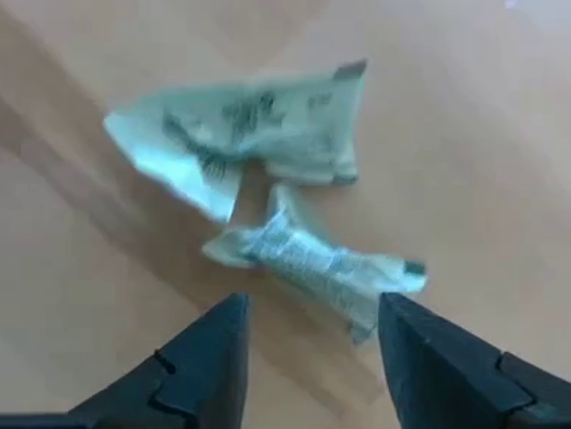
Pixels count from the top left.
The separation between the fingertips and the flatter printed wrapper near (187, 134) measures 2.1 inches.
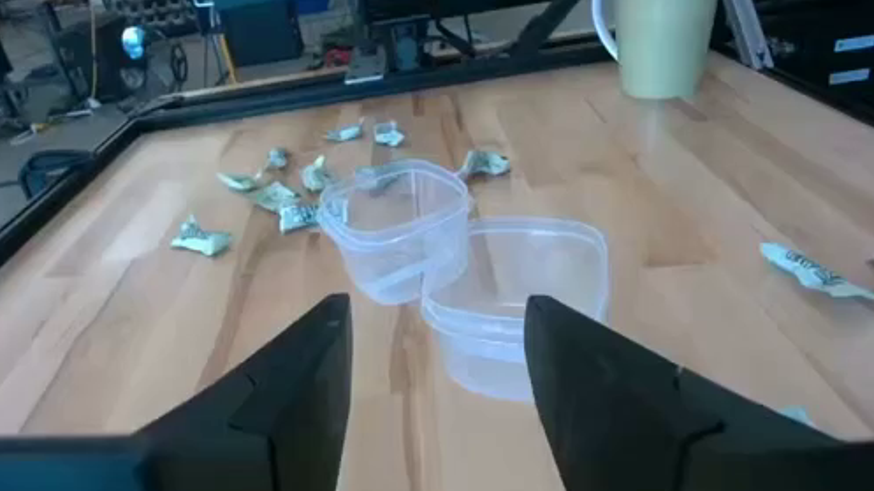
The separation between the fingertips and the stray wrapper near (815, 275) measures 8.8 inches.
